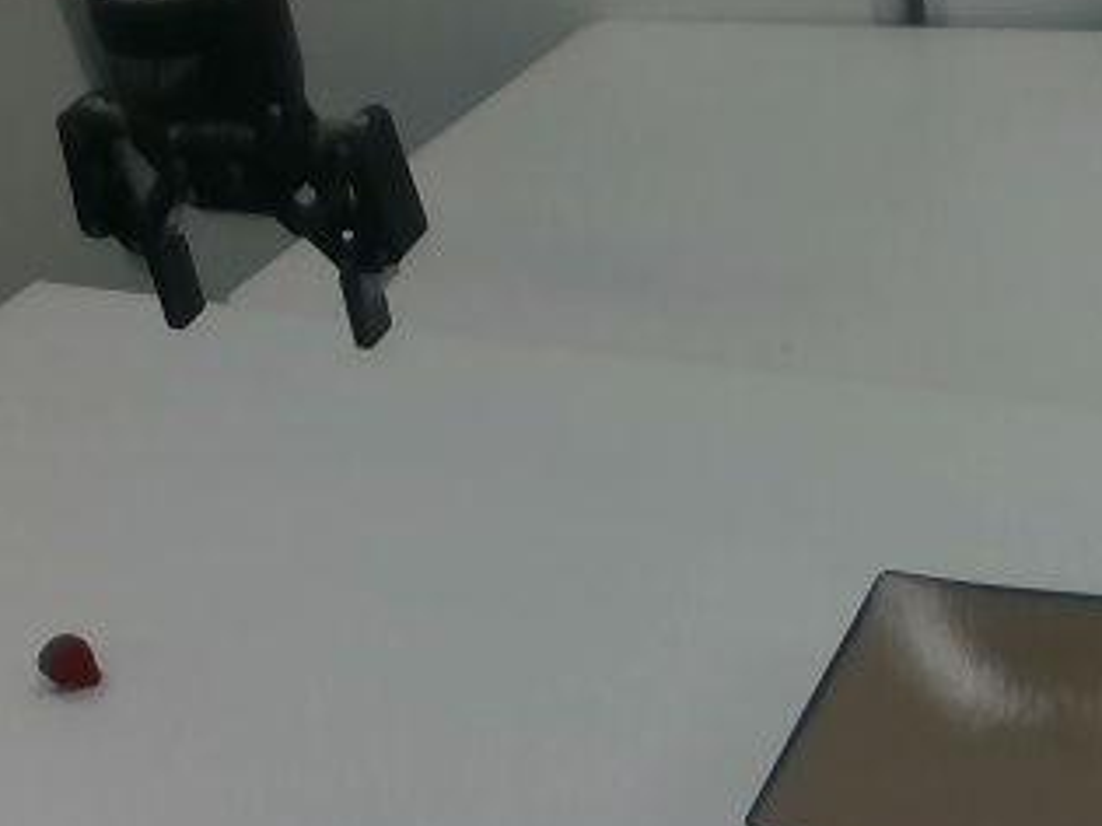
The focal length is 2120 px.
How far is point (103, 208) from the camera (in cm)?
89.5
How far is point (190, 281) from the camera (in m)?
0.93
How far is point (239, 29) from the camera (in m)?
0.81
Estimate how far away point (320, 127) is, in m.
0.84
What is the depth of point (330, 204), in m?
0.87
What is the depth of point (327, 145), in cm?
84.5
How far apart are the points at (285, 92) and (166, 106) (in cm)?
4.6
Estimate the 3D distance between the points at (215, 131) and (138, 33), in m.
0.06
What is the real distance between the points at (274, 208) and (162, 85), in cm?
6.9
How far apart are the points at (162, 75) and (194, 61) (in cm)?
1.4
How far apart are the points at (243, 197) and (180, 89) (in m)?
0.07
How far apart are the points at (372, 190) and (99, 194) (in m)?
0.13
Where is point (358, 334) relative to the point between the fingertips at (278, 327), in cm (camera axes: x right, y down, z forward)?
4.0, 0.5, -2.7
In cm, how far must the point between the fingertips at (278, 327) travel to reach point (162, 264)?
5.5
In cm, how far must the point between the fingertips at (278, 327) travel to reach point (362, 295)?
5.6
